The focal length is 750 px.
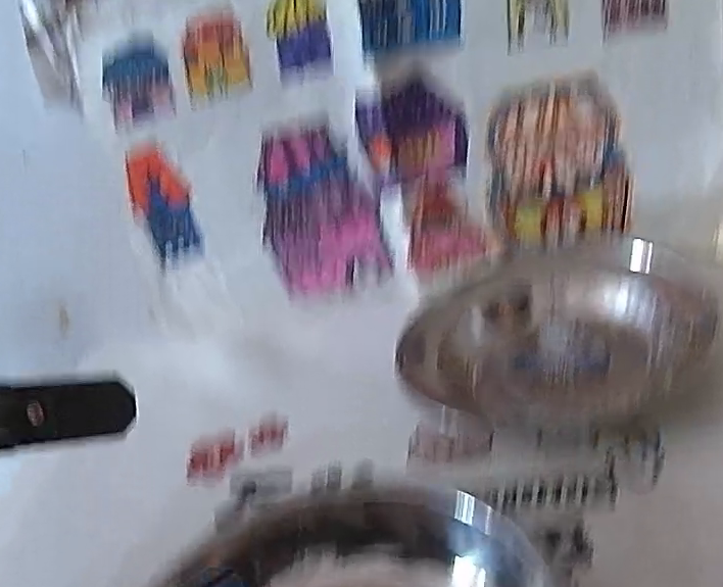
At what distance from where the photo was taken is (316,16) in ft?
1.32

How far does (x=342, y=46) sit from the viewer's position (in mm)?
408

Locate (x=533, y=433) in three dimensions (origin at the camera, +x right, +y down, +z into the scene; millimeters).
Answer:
(77, 63, 330)

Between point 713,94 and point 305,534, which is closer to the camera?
point 305,534

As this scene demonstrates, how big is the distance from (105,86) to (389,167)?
18.7 cm

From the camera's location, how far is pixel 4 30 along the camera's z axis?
438 millimetres

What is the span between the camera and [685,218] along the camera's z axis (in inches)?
16.09

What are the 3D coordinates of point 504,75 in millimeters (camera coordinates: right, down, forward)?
(75, -121, 400)

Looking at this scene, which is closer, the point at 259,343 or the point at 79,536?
the point at 79,536

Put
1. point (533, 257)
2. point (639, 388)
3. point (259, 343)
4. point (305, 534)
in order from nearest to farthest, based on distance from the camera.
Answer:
1. point (305, 534)
2. point (639, 388)
3. point (533, 257)
4. point (259, 343)

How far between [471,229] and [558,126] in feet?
0.27

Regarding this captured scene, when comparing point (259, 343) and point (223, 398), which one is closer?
point (223, 398)

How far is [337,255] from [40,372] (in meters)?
0.28

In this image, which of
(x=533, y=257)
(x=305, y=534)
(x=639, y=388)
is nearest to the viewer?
(x=305, y=534)

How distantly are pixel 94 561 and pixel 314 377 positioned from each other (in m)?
0.16

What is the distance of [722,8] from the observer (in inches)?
13.92

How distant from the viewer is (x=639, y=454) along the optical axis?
300 mm

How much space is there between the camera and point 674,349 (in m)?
0.34

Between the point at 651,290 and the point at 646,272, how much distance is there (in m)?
0.01

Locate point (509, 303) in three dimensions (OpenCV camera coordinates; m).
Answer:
(0.081, 0.005, 0.413)

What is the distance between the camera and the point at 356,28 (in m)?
0.40

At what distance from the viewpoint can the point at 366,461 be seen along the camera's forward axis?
34.7 centimetres

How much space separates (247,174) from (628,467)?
285mm
